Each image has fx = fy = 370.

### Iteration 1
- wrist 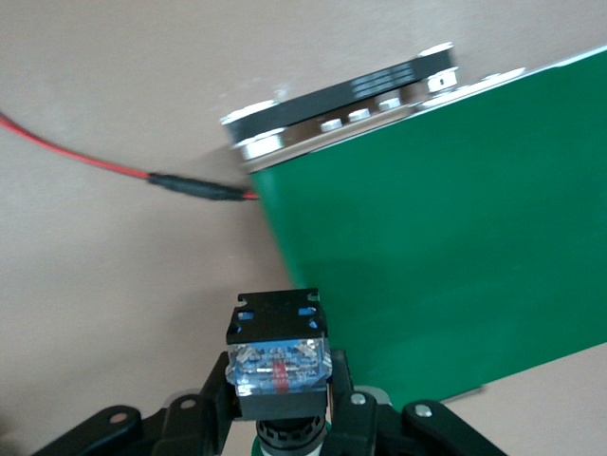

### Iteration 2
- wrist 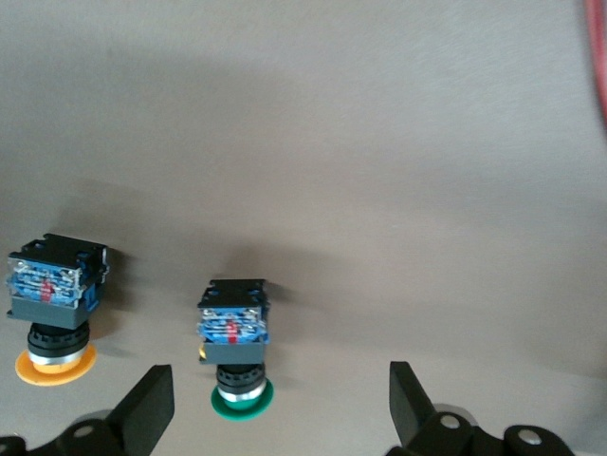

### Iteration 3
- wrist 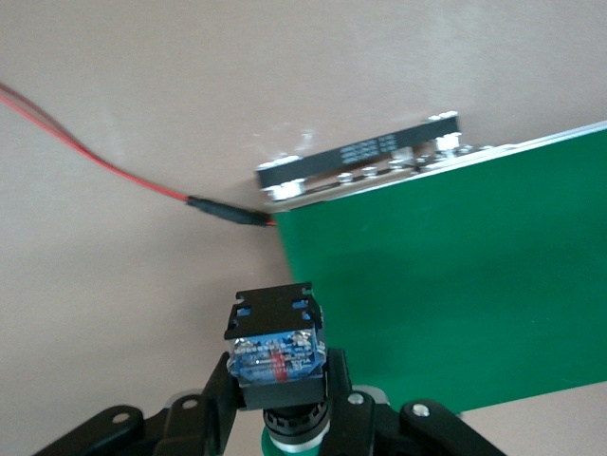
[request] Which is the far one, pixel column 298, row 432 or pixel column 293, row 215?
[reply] Pixel column 293, row 215
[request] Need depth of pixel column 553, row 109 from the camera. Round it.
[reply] 25 centimetres
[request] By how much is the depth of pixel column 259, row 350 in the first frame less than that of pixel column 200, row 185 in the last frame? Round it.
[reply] 14 centimetres
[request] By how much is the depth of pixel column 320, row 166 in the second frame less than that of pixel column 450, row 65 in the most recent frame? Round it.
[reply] 6 centimetres
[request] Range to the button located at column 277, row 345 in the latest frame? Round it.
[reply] 13 centimetres
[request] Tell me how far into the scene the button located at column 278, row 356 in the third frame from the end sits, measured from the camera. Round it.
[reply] 12 centimetres
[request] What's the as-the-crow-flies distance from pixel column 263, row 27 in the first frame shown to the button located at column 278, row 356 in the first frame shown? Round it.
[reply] 19 centimetres
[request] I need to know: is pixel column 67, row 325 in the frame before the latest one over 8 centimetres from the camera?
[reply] Yes
